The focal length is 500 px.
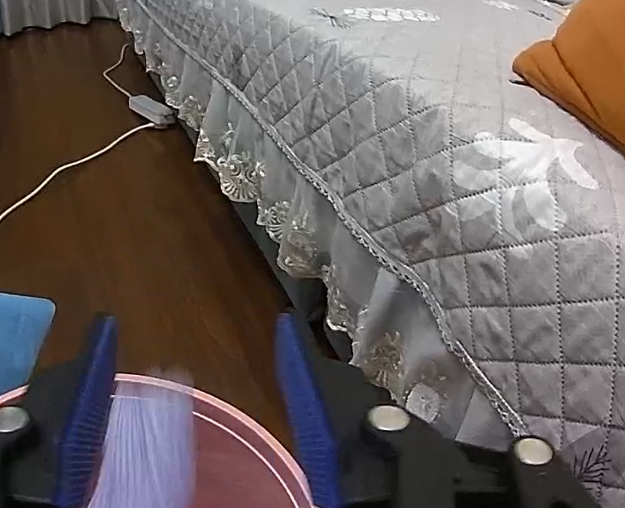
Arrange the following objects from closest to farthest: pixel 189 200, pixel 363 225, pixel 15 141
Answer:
pixel 363 225
pixel 189 200
pixel 15 141

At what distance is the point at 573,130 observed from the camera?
0.316m

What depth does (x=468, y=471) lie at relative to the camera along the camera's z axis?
0.077 m

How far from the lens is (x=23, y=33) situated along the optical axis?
5.505 feet

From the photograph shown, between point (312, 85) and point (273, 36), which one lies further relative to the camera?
point (273, 36)

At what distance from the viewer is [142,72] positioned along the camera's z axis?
1.363 meters

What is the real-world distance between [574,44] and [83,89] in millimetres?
1308

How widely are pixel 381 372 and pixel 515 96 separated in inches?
10.73

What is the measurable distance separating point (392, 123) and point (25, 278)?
2.033ft

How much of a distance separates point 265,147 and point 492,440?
41.3 cm

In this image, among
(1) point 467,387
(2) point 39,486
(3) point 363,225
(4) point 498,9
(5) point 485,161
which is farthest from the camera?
(4) point 498,9

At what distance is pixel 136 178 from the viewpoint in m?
0.941

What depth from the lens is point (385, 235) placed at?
0.404 m

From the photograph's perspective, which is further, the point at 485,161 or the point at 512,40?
the point at 512,40

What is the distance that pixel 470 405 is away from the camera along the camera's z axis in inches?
13.30

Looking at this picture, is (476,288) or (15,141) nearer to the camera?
(476,288)

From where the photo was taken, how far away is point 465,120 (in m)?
0.325

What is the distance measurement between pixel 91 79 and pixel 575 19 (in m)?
1.363

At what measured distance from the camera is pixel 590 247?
0.247 metres

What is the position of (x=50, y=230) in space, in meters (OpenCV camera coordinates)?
(-0.459, -0.037, 0.793)

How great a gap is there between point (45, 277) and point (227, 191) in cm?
32.9

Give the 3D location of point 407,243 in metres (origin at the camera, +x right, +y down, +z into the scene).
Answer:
(0.075, -0.008, 0.384)

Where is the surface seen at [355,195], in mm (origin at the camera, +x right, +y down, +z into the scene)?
(38, -50, 435)
